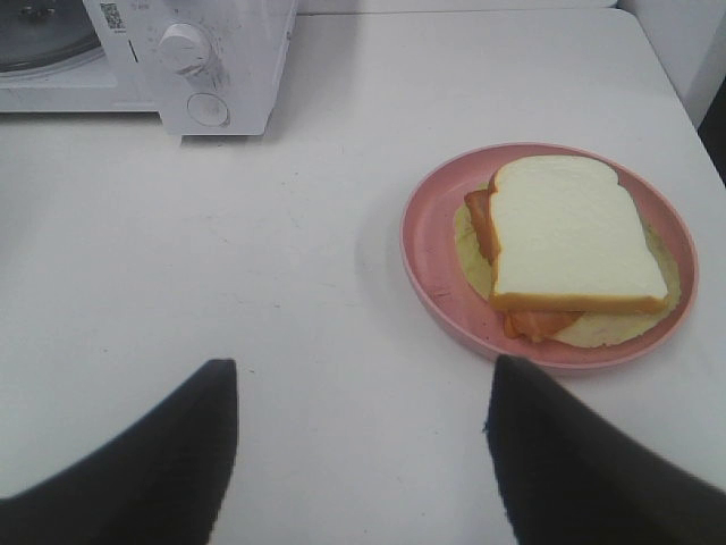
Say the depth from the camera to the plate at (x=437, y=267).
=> Looking through the camera, the plate at (x=437, y=267) is about 0.428 m away.
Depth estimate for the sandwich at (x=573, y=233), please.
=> The sandwich at (x=573, y=233) has a depth from the camera of 0.386 m.
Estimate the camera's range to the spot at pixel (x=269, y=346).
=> The spot at pixel (x=269, y=346) sits 0.401 m from the camera.
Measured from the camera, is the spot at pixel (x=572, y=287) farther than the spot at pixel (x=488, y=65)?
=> No
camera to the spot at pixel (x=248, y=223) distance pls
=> The spot at pixel (x=248, y=223) appears at a camera distance of 0.479 m.
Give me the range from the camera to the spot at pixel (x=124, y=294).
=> Measured from the camera, the spot at pixel (x=124, y=294) is 0.436 m away.
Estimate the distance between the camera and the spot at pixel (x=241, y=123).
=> The spot at pixel (x=241, y=123) appears at a camera distance of 0.517 m.
